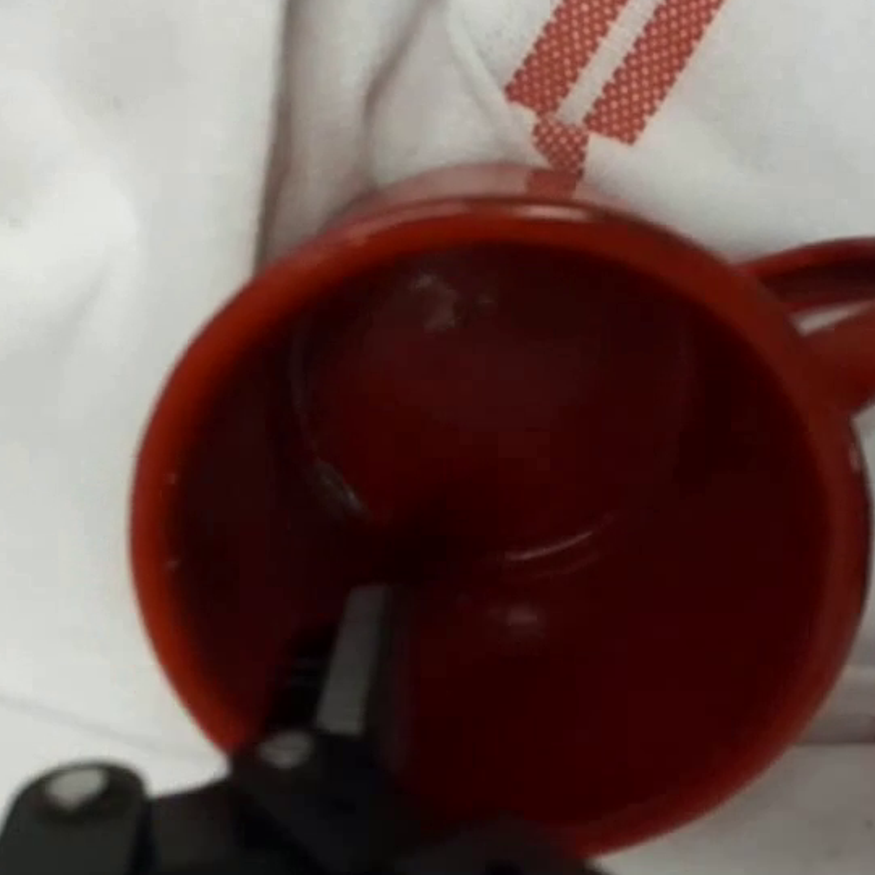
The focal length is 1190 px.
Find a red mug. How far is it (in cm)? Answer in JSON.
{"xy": [502, 413], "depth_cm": 21.3}
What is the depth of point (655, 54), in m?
0.20
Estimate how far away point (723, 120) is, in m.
0.20
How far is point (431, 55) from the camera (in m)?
0.19
